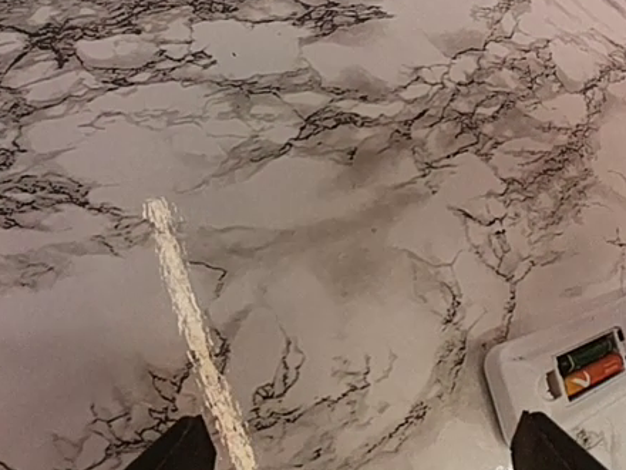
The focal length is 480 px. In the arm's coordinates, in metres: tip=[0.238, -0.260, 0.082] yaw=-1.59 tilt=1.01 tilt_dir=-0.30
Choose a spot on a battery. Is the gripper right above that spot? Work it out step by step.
Battery: at (584, 379)
Spot straight below the gripper: (279, 445)
Offset right in the image ≈ 0.131 m
Offset up in the image ≈ 0.022 m
Image right, in the arm's axes = (cos(yaw), sin(yaw)) = (cos(-1.59), sin(-1.59)) = (-0.019, -1.000)
Image up, in the arm's axes = (-sin(yaw), cos(yaw)) = (1.000, -0.019)
Move = offset right × image right + offset up × image up = 0.131 × (-0.019, -1.000) + 0.022 × (1.000, -0.019) = (0.020, -0.131) m
New position = tip + move = (0.238, -0.260) + (0.020, -0.131) = (0.258, -0.391) m
Distance to move = √(0.020² + (-0.131)²) = 0.133 m
Lined up (within 0.02 m)? 0.133 ≥ 0.02, so no
